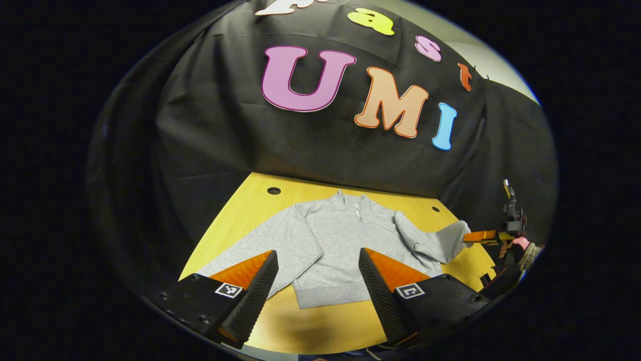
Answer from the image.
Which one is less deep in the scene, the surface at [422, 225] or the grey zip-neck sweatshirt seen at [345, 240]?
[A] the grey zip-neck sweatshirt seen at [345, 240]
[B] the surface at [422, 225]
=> [A] the grey zip-neck sweatshirt seen at [345, 240]
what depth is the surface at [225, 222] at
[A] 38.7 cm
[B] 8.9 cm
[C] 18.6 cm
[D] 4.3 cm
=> [A] 38.7 cm
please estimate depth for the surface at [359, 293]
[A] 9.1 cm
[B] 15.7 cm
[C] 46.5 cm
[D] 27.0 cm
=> [D] 27.0 cm
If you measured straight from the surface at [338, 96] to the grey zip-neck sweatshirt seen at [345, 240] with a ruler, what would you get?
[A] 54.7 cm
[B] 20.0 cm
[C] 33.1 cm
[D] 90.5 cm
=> [A] 54.7 cm
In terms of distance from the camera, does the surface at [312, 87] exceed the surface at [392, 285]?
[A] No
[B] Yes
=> [B] Yes
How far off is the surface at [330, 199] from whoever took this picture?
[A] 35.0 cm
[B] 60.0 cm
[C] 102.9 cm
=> [B] 60.0 cm
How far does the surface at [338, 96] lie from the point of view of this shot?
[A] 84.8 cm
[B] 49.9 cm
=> [B] 49.9 cm
